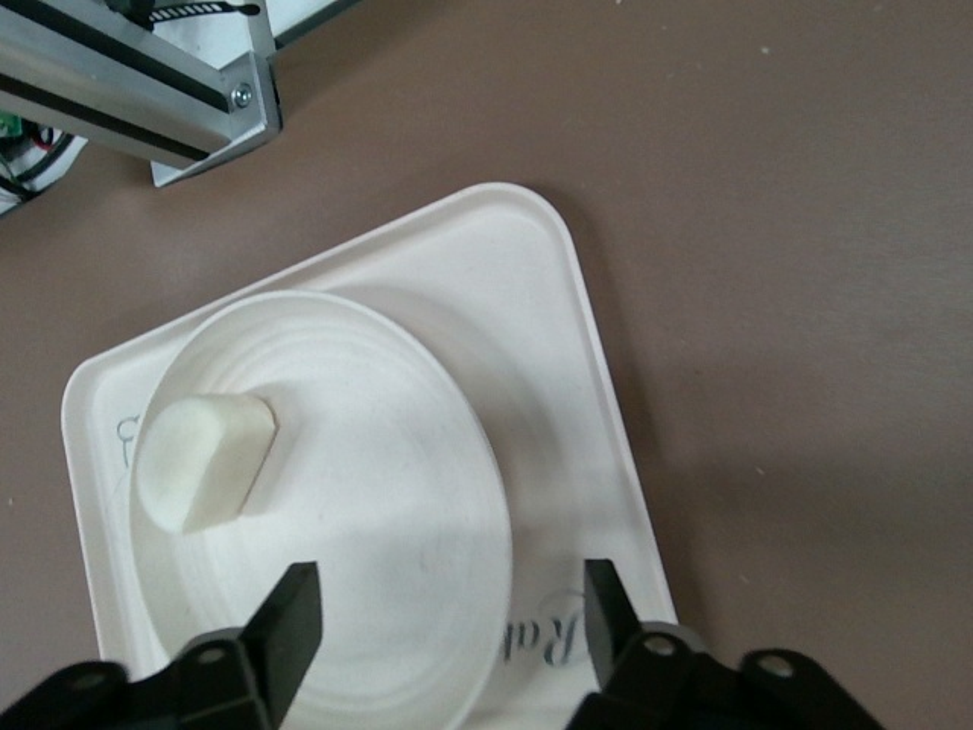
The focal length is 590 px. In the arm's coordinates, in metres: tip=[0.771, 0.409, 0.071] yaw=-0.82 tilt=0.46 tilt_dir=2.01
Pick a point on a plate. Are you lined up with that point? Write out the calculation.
Plate: pixel (380, 487)
Spot straight below the gripper: (537, 525)
Gap right in the picture: about -0.071 m
Gap up in the picture: about 0.010 m
Picture right, in the arm's axes = (cos(yaw), sin(yaw)) = (cos(-0.82), sin(-0.82)) = (0.682, -0.731)
Picture up, in the arm's axes = (-sin(yaw), cos(yaw)) = (0.731, 0.682)
Move = gap right * picture right + gap up * picture up = -0.071 * (0.682, -0.731) + 0.010 * (0.731, 0.682) = (-0.041, 0.059) m
Target = tip + move = (0.771, 0.409) + (-0.041, 0.059) = (0.730, 0.468) m
Distance to move = sqrt((-0.041)^2 + 0.059^2) = 0.072 m
Lined up (within 0.02 m)? 0.072 >= 0.02, so no
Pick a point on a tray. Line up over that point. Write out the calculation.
Tray: pixel (475, 272)
Spot straight below the gripper: (537, 525)
Gap right in the picture: about -0.024 m
Gap up in the picture: about 0.099 m
Picture right, in the arm's axes = (cos(yaw), sin(yaw)) = (cos(-0.82), sin(-0.82)) = (0.682, -0.731)
Picture up, in the arm's axes = (-sin(yaw), cos(yaw)) = (0.731, 0.682)
Move = gap right * picture right + gap up * picture up = -0.024 * (0.682, -0.731) + 0.099 * (0.731, 0.682) = (0.056, 0.085) m
Target = tip + move = (0.771, 0.409) + (0.056, 0.085) = (0.827, 0.494) m
Distance to move = sqrt(0.056^2 + 0.085^2) = 0.102 m
Lined up to begin with (within 0.02 m)? 0.102 >= 0.02, so no
